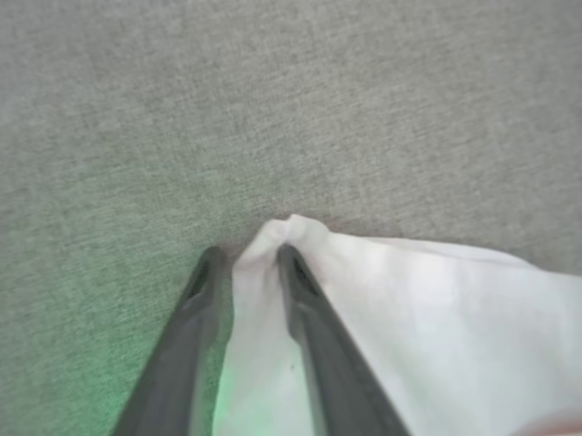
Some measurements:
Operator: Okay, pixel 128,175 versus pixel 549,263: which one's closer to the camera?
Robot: pixel 128,175
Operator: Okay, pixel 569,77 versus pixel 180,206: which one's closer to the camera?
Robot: pixel 180,206
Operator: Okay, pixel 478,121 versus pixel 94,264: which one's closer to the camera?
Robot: pixel 94,264
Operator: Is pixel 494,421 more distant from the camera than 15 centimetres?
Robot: No.
